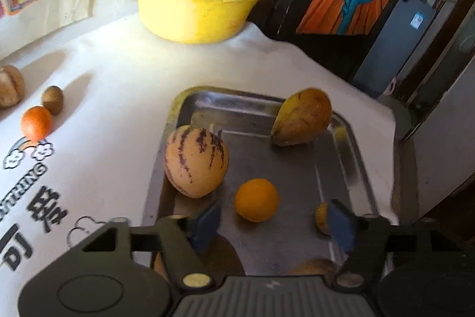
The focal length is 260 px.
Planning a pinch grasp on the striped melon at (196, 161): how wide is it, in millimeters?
My estimate is 49 mm.
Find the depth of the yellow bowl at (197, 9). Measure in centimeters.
Approximately 28.4 cm.
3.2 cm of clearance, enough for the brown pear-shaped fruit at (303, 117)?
No.
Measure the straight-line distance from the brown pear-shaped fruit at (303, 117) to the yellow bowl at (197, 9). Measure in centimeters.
Best guess: 18.8 cm.
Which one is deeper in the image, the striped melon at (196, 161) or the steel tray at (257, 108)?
It would be the steel tray.
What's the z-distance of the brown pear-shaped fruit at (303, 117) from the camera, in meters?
Close to 0.254 m.
